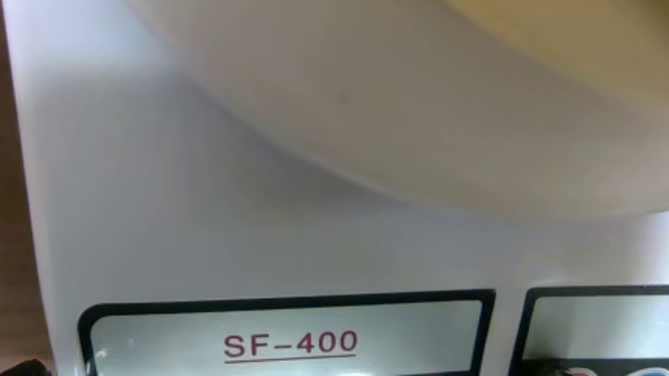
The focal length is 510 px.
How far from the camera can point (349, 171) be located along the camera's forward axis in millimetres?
67

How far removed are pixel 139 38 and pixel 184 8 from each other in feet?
0.036

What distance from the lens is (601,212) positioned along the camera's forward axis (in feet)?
0.240

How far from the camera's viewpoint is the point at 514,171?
68 mm

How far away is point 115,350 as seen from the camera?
0.078m

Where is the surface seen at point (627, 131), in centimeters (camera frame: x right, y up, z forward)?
(3.7, 0.7, 6.8)

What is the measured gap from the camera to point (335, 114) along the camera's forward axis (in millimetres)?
64

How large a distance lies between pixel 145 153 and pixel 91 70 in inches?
0.52

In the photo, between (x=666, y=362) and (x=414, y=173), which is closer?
(x=414, y=173)

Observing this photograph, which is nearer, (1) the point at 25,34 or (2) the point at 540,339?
(1) the point at 25,34

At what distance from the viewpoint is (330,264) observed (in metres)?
0.078

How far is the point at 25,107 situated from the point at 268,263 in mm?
41

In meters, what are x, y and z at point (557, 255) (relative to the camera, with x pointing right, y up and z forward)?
(0.036, -0.011, 0.083)

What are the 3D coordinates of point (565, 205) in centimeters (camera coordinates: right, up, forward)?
(3.2, -0.3, 7.2)

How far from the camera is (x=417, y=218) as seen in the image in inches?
3.08

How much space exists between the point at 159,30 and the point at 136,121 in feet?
0.046

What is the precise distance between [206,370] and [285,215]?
30mm

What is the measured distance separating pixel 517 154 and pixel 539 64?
0.011m

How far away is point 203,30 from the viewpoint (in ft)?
0.201

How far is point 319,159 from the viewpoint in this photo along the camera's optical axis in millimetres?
66
